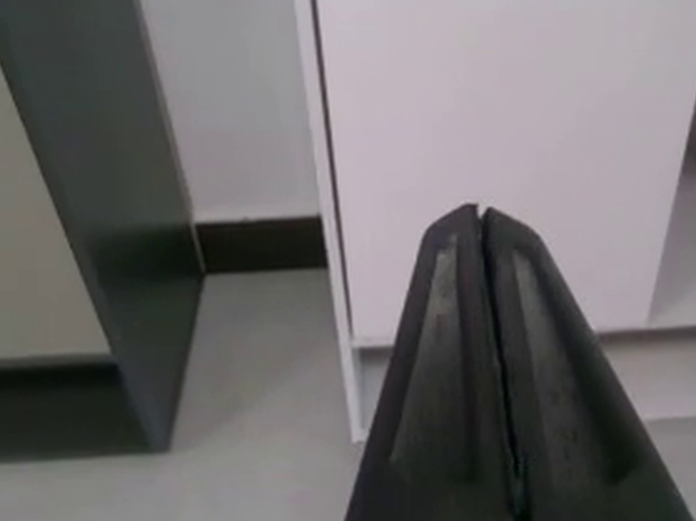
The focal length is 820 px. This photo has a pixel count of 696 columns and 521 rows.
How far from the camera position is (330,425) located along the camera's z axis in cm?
62.0

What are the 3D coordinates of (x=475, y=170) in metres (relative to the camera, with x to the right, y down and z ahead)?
(0.070, -0.048, 0.443)

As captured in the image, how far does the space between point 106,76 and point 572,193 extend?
0.301m

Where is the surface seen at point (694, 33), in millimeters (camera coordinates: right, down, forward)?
(171, -111, 391)

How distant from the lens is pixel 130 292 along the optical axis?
1.812 ft

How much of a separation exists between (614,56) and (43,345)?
37.6 centimetres

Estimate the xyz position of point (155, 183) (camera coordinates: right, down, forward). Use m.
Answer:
(-0.141, -0.057, 0.628)

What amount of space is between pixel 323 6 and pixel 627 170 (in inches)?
7.31

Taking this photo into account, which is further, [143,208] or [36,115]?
[143,208]

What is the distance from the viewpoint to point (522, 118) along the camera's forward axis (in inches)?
16.62

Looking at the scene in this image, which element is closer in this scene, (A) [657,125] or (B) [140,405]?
(A) [657,125]

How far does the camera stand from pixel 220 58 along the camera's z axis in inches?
25.21

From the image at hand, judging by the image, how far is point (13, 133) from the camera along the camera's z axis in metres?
0.428

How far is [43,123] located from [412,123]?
189 mm

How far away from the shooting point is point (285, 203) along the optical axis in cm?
72.1

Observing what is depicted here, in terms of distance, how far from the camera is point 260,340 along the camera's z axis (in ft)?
2.262

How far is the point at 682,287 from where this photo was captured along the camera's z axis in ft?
1.759

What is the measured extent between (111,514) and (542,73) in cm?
40.9

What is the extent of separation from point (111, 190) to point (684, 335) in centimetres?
43.0

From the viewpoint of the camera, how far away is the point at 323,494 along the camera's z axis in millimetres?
575
